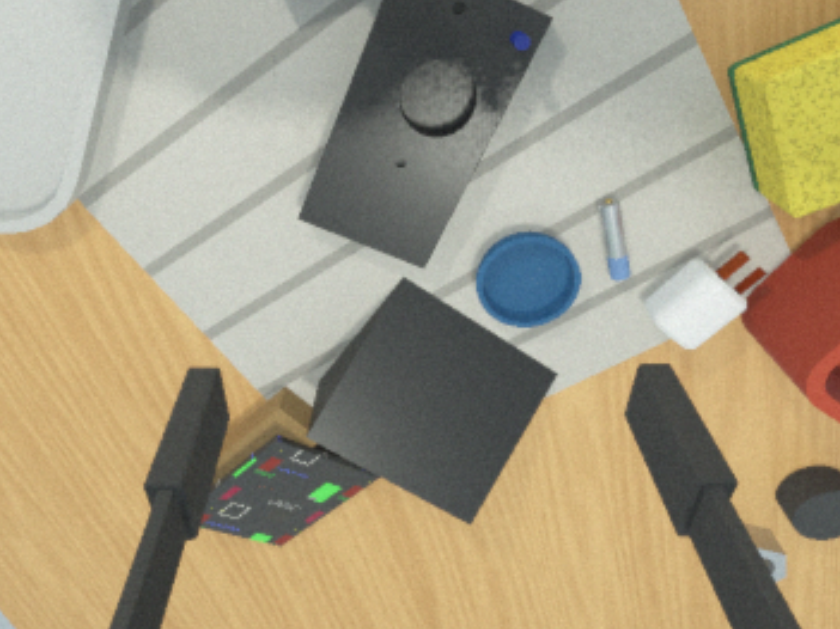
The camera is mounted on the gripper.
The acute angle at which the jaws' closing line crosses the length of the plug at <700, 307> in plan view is 51 deg.
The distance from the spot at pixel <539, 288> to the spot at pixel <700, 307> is 7.9 cm.
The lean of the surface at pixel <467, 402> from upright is 62 deg.
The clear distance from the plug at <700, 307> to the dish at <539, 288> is 3.9 cm.
